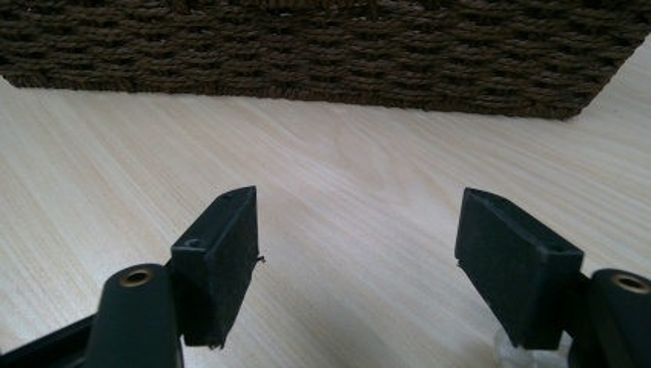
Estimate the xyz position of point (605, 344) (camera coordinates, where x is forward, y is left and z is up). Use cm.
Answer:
(5.4, -4.6, -2.6)

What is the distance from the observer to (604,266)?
15.6 centimetres

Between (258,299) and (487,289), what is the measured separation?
0.309 feet

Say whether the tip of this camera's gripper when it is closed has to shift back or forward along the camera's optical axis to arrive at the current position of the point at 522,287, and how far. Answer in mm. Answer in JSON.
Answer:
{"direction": "back", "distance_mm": 41}

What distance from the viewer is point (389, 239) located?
162mm

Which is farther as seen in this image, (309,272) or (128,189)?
(128,189)

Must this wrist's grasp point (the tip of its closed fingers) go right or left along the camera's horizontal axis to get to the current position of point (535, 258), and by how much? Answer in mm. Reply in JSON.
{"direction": "right", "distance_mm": 34}

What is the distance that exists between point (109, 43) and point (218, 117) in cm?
7.1

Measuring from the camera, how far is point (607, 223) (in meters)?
0.170

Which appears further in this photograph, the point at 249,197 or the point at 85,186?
the point at 85,186

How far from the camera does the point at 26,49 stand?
19.6cm

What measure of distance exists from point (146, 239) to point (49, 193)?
0.064 meters

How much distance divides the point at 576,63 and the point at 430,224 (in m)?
0.122

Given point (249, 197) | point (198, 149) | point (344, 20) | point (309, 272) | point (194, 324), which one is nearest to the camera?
point (194, 324)

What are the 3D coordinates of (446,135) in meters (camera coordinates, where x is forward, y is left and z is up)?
(0.203, -0.074, 0.029)

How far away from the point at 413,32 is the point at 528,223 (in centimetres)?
13.3

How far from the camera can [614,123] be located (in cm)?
21.3

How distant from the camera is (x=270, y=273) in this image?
15.1 cm

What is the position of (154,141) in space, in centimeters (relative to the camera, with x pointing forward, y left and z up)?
(19.6, 10.1, 2.5)

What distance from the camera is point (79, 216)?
0.165 meters

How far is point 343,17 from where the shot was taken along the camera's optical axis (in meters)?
0.171

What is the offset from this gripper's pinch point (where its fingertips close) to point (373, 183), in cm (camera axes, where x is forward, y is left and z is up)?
(6.9, -1.8, 0.7)

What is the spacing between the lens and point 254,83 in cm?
20.9

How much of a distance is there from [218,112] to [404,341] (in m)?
0.166

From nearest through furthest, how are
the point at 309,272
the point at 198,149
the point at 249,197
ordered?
1. the point at 249,197
2. the point at 309,272
3. the point at 198,149

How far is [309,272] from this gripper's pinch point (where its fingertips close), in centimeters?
5.4

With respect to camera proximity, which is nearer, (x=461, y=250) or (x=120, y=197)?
(x=461, y=250)
